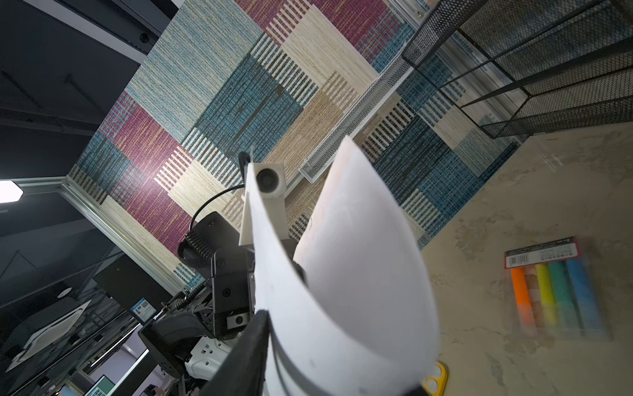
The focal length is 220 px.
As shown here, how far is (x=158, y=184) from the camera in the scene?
69.1cm

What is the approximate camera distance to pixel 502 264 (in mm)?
399

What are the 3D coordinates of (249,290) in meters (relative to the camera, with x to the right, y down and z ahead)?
(-0.056, 0.079, 0.196)

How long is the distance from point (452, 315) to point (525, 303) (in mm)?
120

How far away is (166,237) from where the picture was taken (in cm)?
71.1

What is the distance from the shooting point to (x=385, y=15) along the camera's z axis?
62.0 cm

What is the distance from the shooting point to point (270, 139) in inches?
26.26

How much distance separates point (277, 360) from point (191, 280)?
0.766 metres

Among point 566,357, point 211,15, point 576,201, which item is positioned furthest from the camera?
point 211,15

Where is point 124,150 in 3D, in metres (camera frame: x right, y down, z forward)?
(-0.578, -0.127, 0.683)

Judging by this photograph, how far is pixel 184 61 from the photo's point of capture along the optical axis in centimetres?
64.7

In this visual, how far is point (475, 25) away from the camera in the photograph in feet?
1.658

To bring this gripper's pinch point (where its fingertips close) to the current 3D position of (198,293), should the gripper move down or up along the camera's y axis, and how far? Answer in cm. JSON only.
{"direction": "down", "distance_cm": 10.7}

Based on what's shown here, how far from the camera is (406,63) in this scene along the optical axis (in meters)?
0.555

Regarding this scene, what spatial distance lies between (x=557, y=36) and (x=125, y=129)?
106.5 centimetres

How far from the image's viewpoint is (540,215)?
1.327 feet

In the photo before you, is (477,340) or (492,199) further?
(492,199)

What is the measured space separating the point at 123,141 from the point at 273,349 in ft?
2.775

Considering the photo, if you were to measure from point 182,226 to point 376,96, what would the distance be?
26.64 inches

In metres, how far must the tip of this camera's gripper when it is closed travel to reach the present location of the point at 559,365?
0.359

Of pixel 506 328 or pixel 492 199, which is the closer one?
pixel 506 328

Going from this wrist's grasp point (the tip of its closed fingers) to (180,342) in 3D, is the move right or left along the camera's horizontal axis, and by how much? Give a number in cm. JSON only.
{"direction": "left", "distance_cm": 25.8}

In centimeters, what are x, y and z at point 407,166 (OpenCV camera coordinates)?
(28.3, -8.0, 66.4)

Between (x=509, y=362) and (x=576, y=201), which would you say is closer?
(x=509, y=362)

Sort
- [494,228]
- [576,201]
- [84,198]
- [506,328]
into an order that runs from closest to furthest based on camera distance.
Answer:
[506,328]
[576,201]
[494,228]
[84,198]

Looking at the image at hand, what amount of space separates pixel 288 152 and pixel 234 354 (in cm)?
62.6

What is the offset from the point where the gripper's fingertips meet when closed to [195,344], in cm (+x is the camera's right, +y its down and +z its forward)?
(-23.6, 22.9, 35.2)
